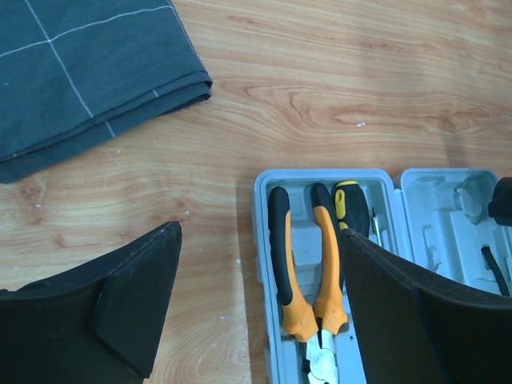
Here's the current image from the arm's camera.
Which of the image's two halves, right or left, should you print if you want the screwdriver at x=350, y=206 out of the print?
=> left
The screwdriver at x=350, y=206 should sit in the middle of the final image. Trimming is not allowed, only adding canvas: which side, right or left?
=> right
